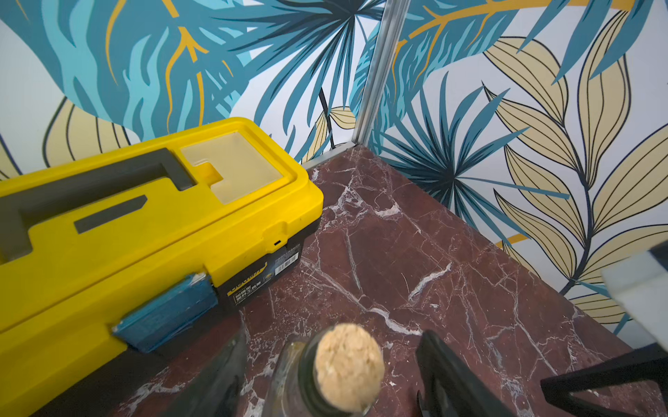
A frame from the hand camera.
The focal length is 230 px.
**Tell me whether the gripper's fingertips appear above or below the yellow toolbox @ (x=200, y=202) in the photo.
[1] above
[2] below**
2

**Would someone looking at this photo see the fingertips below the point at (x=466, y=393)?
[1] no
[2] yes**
1

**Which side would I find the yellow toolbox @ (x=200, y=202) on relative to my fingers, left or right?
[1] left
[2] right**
1

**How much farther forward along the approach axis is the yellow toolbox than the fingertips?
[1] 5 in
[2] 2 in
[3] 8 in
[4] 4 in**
1

